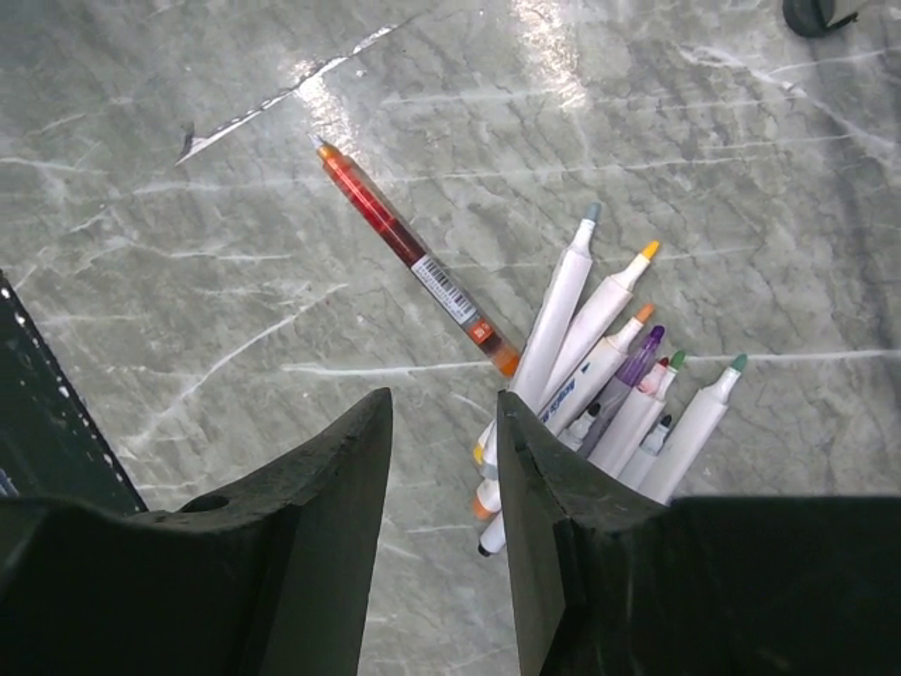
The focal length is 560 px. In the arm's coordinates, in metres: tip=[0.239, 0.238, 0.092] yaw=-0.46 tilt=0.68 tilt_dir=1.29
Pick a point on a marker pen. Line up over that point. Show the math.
Marker pen: at (708, 407)
Spot straight below the gripper: (476, 343)
Offset right in the picture: about 0.090 m
Offset up in the picture: about -0.024 m
Picture right, in the arm's axes = (cos(yaw), sin(yaw)) = (cos(-0.46), sin(-0.46)) = (0.896, -0.444)
Picture up, in the arm's axes = (-sin(yaw), cos(yaw)) = (0.444, 0.896)
Move = offset right * picture right + offset up * picture up = 0.090 * (0.896, -0.444) + (-0.024) * (0.444, 0.896) = (0.070, -0.061) m
Target = tip + move = (0.239, 0.238) + (0.070, -0.061) = (0.309, 0.177) m
Distance to move = sqrt(0.070^2 + (-0.061)^2) = 0.093 m
Lined up before moving (within 0.02 m)? 0.093 >= 0.02, so no
